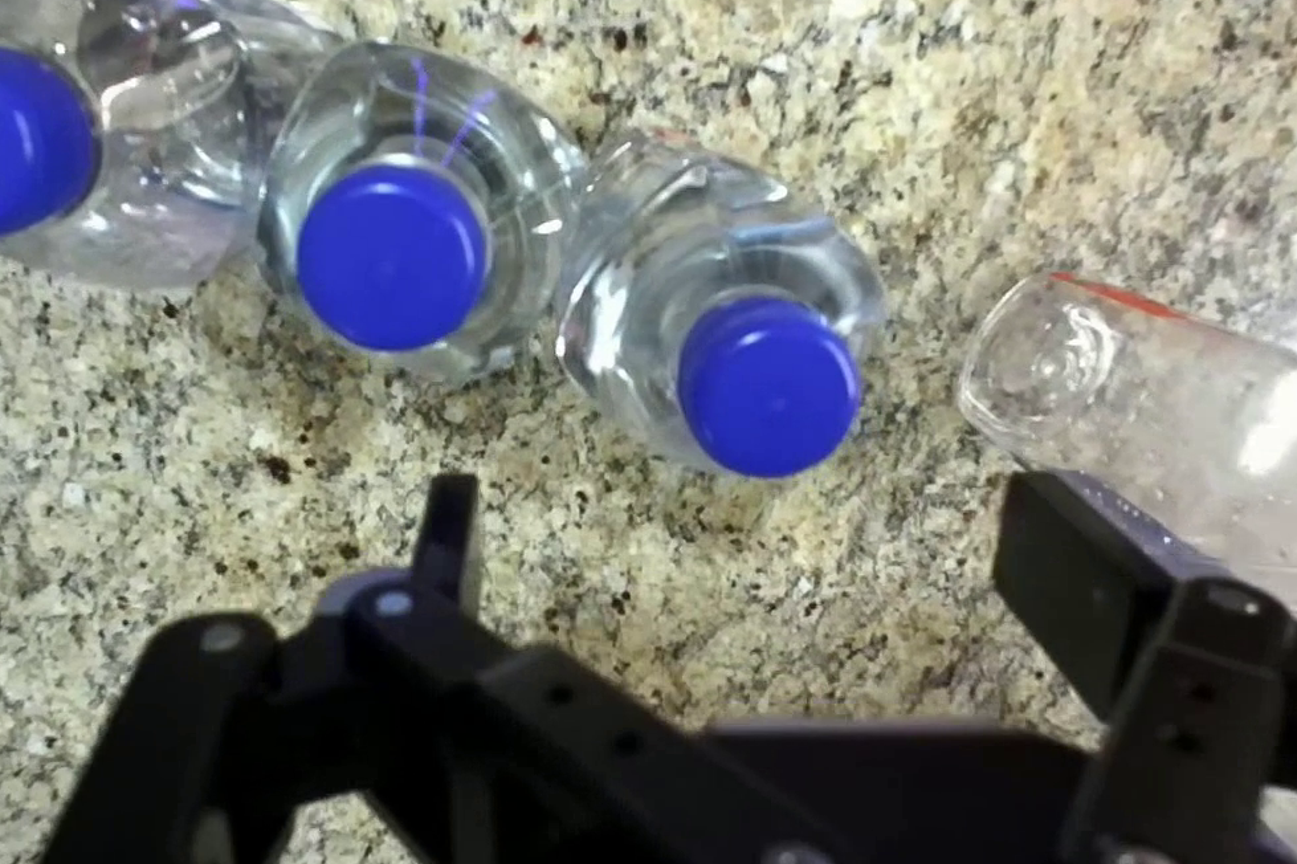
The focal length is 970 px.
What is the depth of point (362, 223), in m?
0.151
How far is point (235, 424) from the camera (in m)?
0.352
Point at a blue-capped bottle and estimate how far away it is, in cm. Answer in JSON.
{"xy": [427, 170], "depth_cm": 15.7}
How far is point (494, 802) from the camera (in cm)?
9.8
